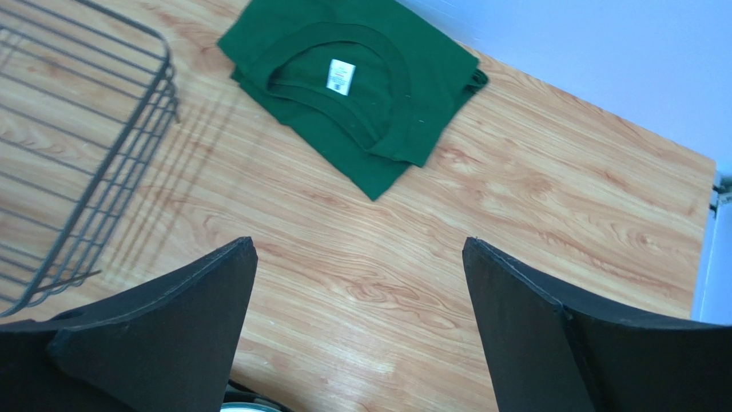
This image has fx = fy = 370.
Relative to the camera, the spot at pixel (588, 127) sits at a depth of 49 centimetres.
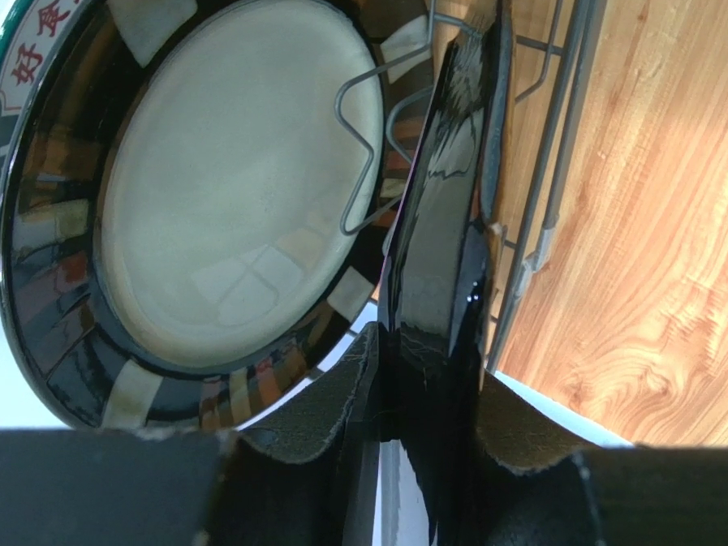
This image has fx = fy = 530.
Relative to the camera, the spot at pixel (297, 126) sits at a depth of 23 centimetres.
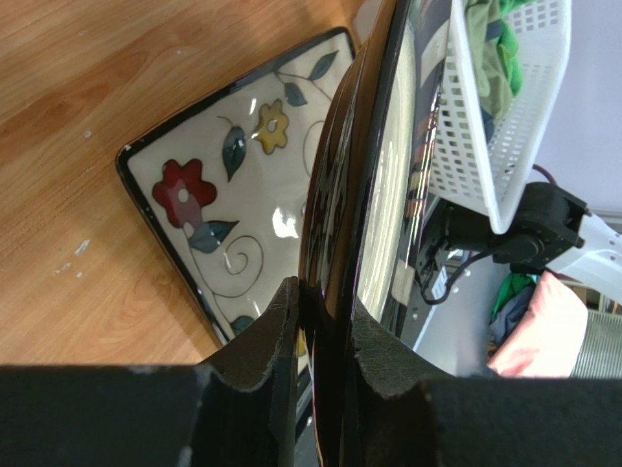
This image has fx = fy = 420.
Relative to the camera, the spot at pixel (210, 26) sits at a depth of 25 centimetres.
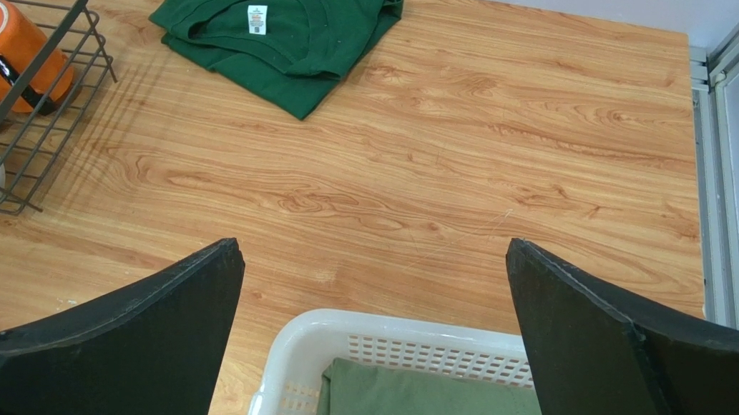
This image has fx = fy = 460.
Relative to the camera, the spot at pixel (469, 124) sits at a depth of 51 centimetres.
